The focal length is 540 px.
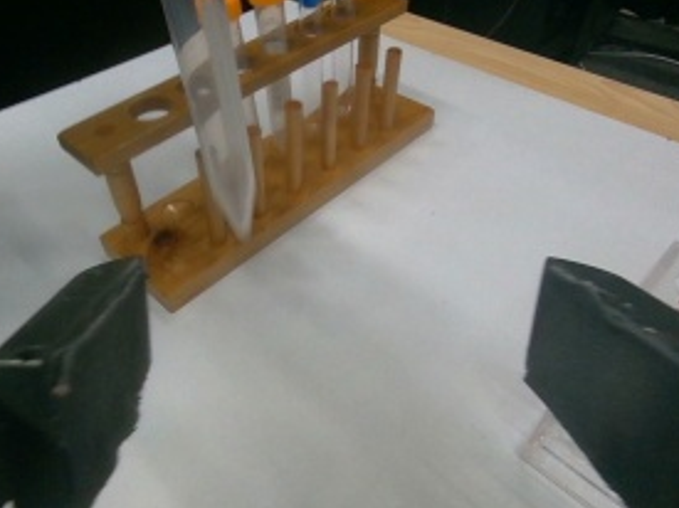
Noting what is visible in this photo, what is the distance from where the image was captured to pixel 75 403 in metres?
0.065

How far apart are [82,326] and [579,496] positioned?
215 mm

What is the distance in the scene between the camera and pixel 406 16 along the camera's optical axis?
0.599 meters

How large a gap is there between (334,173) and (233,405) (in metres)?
0.161

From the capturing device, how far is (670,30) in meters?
1.934

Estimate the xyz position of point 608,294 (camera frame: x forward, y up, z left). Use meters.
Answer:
(0.087, -0.006, -0.041)

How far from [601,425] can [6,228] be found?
1.141ft

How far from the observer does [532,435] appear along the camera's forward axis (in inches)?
9.30

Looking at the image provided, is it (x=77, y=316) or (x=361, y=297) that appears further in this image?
(x=361, y=297)

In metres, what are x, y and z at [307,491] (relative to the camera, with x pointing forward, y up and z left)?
(0.216, -0.097, 0.013)

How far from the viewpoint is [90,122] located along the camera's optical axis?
0.822ft

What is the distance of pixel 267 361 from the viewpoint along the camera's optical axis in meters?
0.259

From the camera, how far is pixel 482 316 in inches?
11.13

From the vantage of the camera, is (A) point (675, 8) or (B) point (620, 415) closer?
(B) point (620, 415)

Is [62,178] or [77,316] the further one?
[62,178]

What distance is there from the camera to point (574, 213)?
34.0cm

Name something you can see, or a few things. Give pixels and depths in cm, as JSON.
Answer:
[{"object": "held tube", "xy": [213, 102], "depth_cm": 15.1}, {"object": "wooden rack", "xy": [282, 176], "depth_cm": 33.3}]
